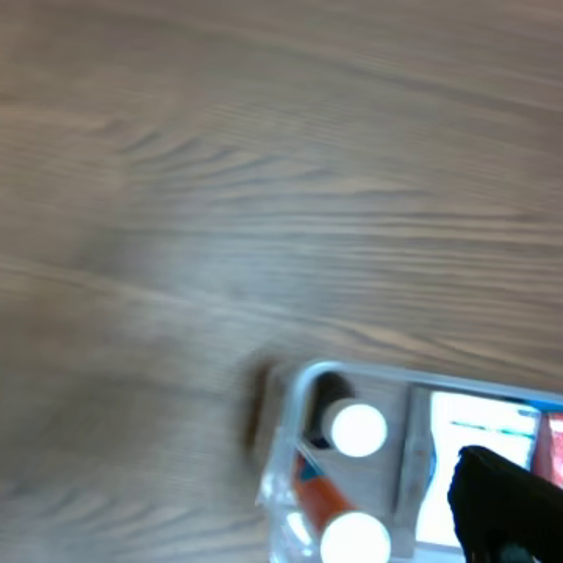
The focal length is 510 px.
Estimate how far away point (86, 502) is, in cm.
37.7
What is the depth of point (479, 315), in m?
0.421
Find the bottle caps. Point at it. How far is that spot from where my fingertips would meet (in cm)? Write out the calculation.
Where the fingertips would meet: pixel (202, 462), depth ≈ 9.5 cm
Bottle caps: pixel (355, 429), depth ≈ 28.4 cm
Ahead = object depth - fingertip depth = 28.4 - 9.5 = 18.9 cm
Right of the fingertips ≈ 8.4 cm
Down from the fingertips ≈ 4.8 cm
Distance = sqrt(ahead^2 + right^2 + down^2) = sqrt(18.9^2 + 8.4^2 + 4.8^2) = 21.2 cm
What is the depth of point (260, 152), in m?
0.404
